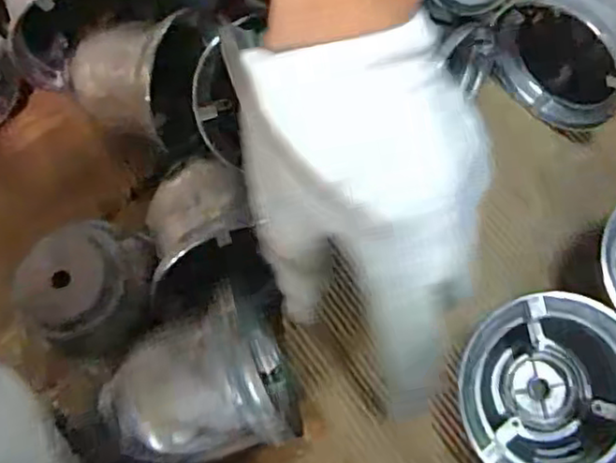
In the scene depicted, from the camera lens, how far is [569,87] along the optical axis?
415 mm

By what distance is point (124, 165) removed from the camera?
442 millimetres

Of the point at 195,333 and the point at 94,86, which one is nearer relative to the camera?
the point at 195,333

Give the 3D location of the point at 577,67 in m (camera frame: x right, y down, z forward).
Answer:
(0.183, -0.112, 0.414)

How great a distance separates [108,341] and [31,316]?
4.0 centimetres

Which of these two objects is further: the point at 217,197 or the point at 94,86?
the point at 94,86

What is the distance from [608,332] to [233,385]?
18.7 cm

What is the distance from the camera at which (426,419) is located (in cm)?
37.8

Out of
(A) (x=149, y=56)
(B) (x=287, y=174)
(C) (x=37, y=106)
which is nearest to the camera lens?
(B) (x=287, y=174)

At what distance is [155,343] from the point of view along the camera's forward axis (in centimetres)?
33.5

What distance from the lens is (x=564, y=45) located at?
412mm

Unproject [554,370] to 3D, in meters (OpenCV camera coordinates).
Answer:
(0.147, 0.083, 0.378)

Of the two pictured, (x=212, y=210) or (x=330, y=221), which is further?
(x=212, y=210)

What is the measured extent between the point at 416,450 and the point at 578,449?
9.1 centimetres

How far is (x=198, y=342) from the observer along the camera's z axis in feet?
1.077

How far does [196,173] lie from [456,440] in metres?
0.212

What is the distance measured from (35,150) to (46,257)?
0.139 meters

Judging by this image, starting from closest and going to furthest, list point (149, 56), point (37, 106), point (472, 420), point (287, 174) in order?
point (287, 174)
point (472, 420)
point (149, 56)
point (37, 106)

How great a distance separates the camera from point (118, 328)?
363 millimetres

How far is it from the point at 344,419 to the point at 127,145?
0.225 meters

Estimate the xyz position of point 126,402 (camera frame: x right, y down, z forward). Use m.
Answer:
(-0.086, 0.081, 0.330)

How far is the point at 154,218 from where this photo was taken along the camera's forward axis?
38.1cm

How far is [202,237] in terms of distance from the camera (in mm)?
336
